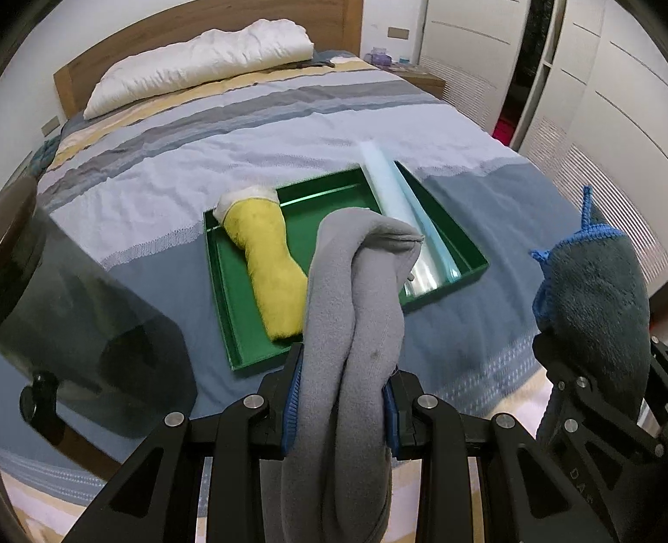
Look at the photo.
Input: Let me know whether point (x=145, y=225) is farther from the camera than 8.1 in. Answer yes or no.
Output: Yes
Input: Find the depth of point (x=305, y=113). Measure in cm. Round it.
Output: 58 cm
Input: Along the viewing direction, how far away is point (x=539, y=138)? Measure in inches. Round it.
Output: 37 in
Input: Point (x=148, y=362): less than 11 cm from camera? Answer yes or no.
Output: No
